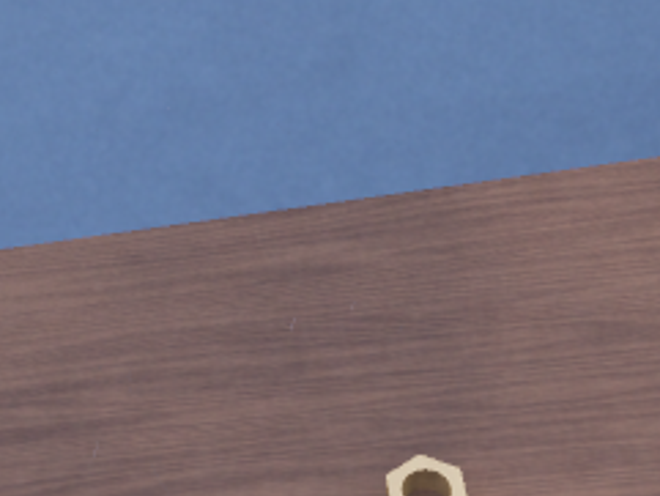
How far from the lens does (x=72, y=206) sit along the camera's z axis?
1353 millimetres

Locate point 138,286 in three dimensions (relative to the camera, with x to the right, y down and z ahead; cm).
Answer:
(-6.5, 1.3, 36.1)

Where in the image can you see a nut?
(431, 480)

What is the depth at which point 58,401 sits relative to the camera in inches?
12.96

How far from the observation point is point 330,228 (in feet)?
1.227

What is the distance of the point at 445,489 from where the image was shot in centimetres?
29.9

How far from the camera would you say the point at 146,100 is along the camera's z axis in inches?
58.66

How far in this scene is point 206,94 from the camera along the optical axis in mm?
1488

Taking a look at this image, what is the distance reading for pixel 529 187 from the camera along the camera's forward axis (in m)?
0.382

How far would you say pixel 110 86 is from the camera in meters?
1.517
